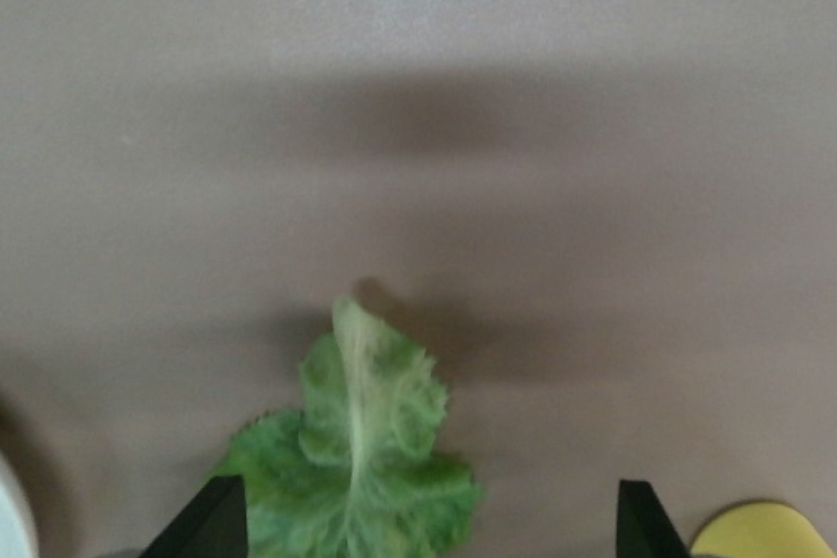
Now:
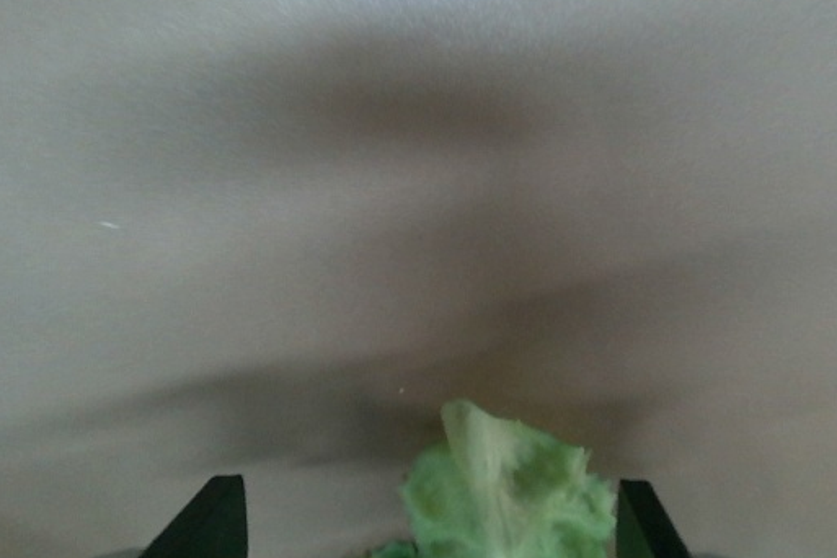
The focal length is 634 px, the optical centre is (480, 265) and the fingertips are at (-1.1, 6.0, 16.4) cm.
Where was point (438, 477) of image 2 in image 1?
[325, 358]
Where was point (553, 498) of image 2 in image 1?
[402, 383]
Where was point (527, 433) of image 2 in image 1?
[388, 330]
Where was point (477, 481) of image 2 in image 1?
[347, 355]
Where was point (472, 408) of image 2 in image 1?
[352, 302]
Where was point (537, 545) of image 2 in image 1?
[386, 417]
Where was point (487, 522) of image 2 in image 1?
[350, 388]
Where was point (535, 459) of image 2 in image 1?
[391, 349]
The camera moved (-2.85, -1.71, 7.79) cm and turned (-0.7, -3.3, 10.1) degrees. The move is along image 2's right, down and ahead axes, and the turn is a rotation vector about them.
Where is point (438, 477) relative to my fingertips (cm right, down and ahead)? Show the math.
Same point in image 1: (325, 358)
Lens distortion: small
Corrected for the turn = (325, 358) rotated by (0.7, 3.3, -10.1) degrees = (381, 371)
Disparity in y = 371 - 477 = -106 px
Pixels from centre = 371 - 265 = 106 px
Depth = (focal length · move down - pixels from centre · move ahead) / disparity = (634 · (-1.71) - 106 · 7.79) / (-106) = (-1084.14 - 825.74) / (-106) = -1909.88 / (-106) = 18.0 cm
Right of the camera = (x - centre x) · depth / focal length = (438 - 480) · 18.0 / 634 = -1.2 cm
Down from the camera = (y - centre y) · depth / focal length = (477 - 265) · 18.0 / 634 = 6.0 cm
From the fingertips = (right, down, depth) - fingertips = (-1.2, 6.0, 18.0) - (-1.1, 6.0, 16.4) = (-0.1, 0.0, 1.6) cm
Between the fingers? no
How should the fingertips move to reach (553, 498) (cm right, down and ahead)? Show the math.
Same point in image 1: (402, 383)
Lens distortion: small
Corrected for the turn = (402, 383) rotated by (0.7, 3.3, -10.1) degrees = (460, 383)
Disparity in y = 383 - 498 = -115 px
Pixels from centre = 383 - 265 = 118 px
Depth = (focal length · move down - pixels from centre · move ahead) / disparity = (634 · (-1.71) - 118 · 7.79) / (-115) = (-1084.14 - 919.22) / (-115) = -2003.36 / (-115) = 17.4 cm
Right of the camera = (x - centre x) · depth / focal length = (553 - 480) · 17.4 / 634 = 2.0 cm
Down from the camera = (y - centre y) · depth / focal length = (498 - 265) · 17.4 / 634 = 6.4 cm
From the fingertips = (right, down, depth) - fingertips = (2.0, 6.4, 17.4) - (-1.1, 6.0, 16.4) = (3.1, 0.4, 1.0) cm
Between the fingers? maybe
